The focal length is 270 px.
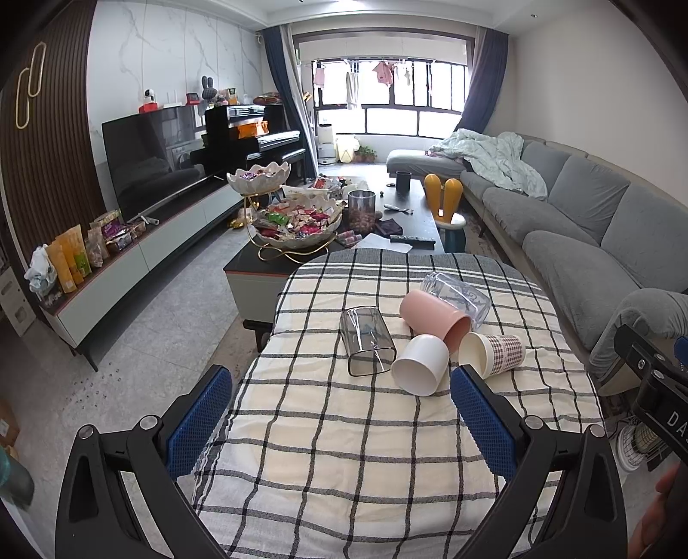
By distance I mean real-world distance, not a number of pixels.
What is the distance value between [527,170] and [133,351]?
2975 mm

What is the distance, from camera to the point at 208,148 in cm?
200.0

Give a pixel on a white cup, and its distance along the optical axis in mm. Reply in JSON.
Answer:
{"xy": [419, 365], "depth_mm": 303}

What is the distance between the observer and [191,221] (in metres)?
1.601

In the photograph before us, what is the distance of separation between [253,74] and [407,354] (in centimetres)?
375.3

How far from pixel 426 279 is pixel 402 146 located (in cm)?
452.7

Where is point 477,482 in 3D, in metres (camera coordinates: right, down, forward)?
(0.161, 0.224, 0.220)

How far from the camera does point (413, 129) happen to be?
12.720 feet

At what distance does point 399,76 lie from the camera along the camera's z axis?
3.008 m

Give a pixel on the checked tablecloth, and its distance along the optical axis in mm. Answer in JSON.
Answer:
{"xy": [344, 451], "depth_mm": 275}

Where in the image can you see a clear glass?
(458,298)

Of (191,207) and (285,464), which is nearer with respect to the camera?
(285,464)

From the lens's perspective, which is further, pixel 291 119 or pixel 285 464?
pixel 291 119

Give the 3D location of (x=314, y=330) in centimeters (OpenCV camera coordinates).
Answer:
(-4.3, 6.5, 44.0)

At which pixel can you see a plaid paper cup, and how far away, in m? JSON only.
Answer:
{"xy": [494, 352], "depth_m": 0.306}

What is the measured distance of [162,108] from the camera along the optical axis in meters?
1.247

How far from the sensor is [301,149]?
2.855 metres

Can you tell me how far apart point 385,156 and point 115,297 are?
177.21 inches

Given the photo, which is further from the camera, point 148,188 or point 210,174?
point 210,174

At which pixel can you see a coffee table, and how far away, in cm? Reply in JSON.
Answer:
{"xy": [412, 214], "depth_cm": 109.6}

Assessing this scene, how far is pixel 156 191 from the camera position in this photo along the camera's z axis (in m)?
1.489

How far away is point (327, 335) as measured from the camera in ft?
1.408

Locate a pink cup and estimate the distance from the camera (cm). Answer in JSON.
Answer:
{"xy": [434, 318], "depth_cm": 37.0}
